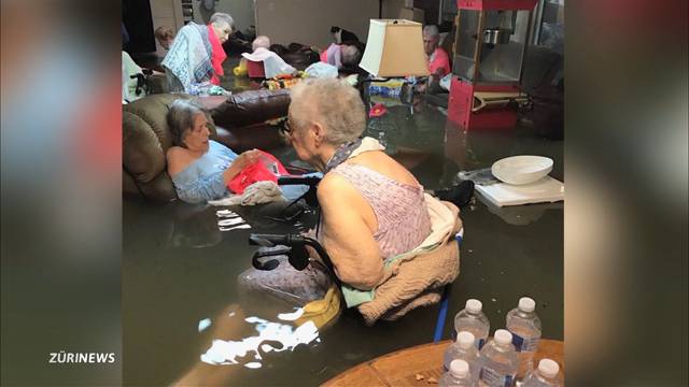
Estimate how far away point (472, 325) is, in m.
1.153
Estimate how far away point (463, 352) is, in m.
0.937
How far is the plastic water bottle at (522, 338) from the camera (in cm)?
110.3
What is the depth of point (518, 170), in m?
2.912
